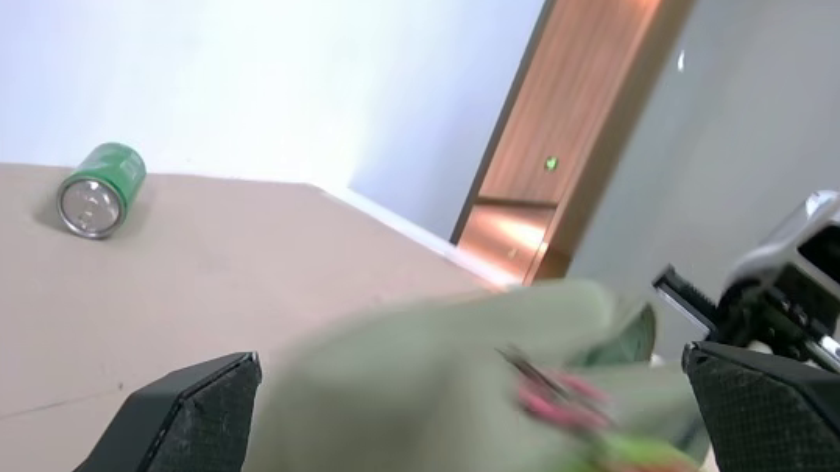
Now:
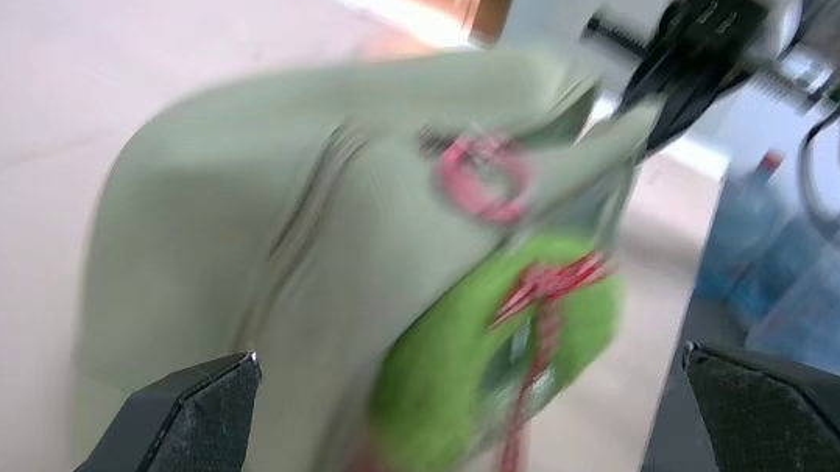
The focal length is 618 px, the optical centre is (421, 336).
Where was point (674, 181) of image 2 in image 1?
hidden
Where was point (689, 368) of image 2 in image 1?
on the gripper
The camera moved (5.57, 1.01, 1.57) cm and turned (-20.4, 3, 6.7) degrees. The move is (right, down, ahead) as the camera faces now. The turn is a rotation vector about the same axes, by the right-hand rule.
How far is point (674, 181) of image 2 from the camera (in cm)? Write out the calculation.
In image 1: hidden, so can't triangulate
Estimated depth ≈ 64.3 cm
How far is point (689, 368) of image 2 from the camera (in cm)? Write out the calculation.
In image 1: it moves with the camera, so can't triangulate
Estimated depth ≈ 10.3 cm
